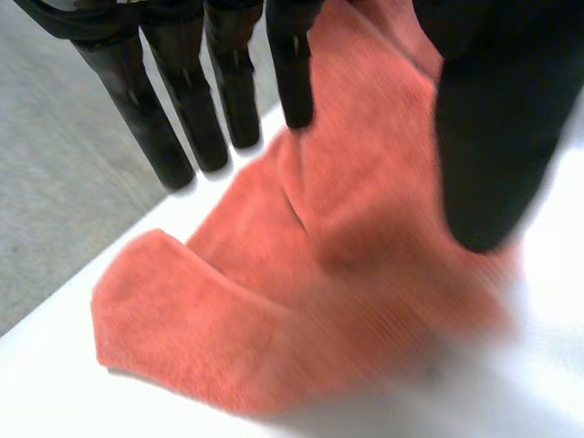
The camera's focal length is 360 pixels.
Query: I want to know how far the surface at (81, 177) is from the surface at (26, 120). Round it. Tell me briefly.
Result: Estimated: 12 cm.
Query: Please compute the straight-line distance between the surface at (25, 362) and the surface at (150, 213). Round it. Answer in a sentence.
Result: They're about 34 cm apart.
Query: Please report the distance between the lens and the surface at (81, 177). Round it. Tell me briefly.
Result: About 66 cm.
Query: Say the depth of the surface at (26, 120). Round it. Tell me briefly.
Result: Maybe 61 cm.
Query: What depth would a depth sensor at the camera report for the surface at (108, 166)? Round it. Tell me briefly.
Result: Looks like 69 cm.
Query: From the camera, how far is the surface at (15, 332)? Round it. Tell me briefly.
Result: Maybe 60 cm.
